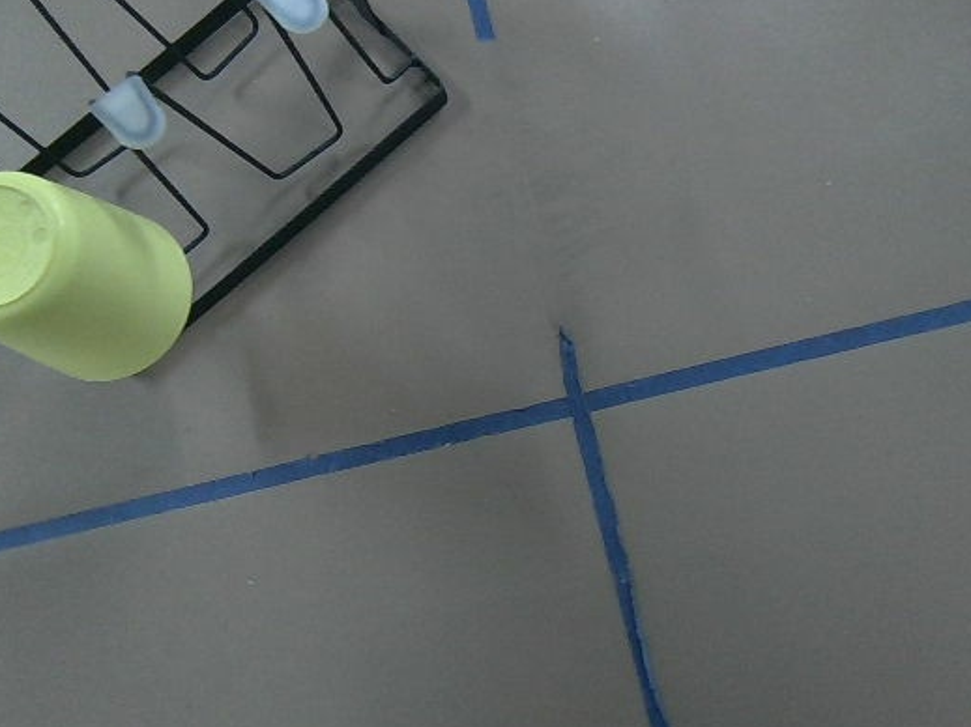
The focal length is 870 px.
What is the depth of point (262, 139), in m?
0.478
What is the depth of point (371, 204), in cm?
46.2
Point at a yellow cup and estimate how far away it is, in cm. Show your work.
Position in the image: (73, 281)
Edges: (22, 354), (87, 196)
Apparent size = sqrt((87 - 22)**2 + (354 - 196)**2) = 171 px
Real size ~ 6.4 cm
Distance from the camera = focal length * real size / apparent size = 870 * 6.4 / 171 = 32.6 cm
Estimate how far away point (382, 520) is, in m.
0.421
